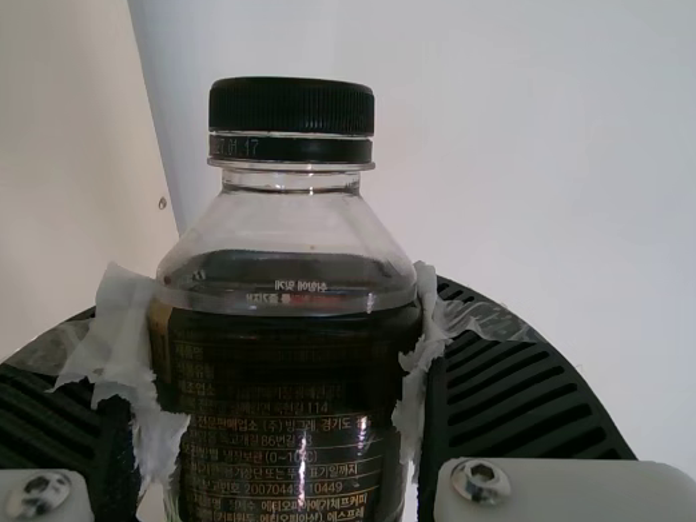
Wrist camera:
- nearer to lens (point [202, 369] / point [631, 214]): Point [202, 369].
- the black cap at [290, 107] depth: 0.097 metres.
- viewer distance to point [544, 15]: 0.401 metres.
